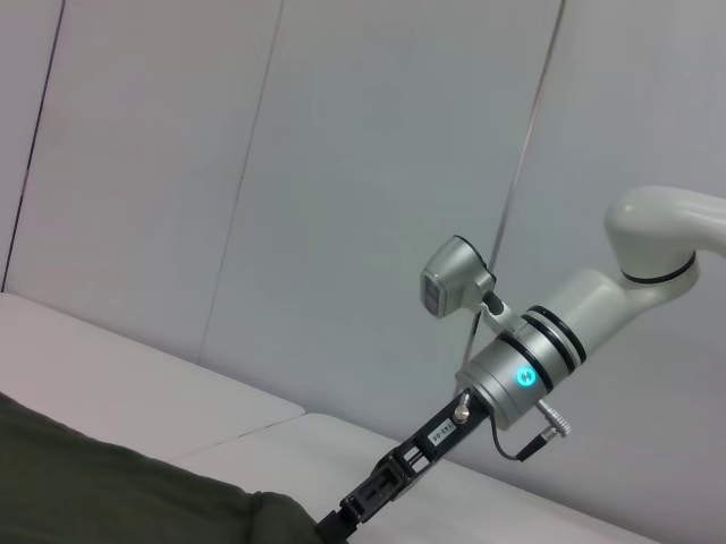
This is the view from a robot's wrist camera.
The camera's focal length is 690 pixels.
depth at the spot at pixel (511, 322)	0.556 m
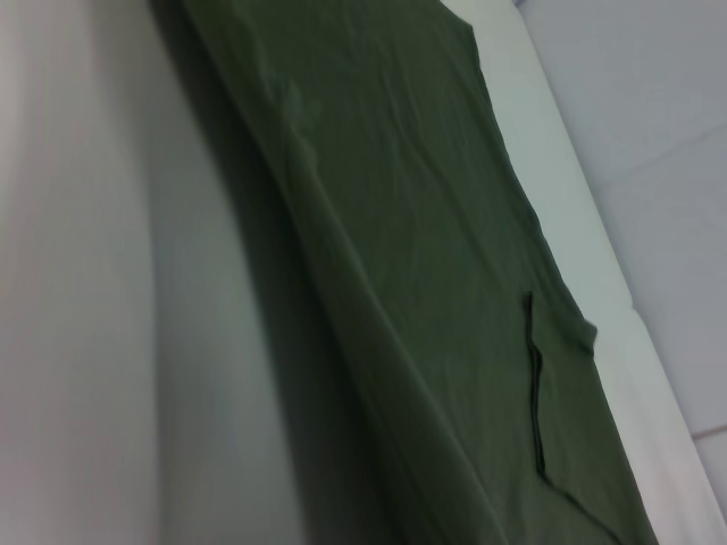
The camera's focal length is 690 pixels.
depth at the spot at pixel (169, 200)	0.287 m
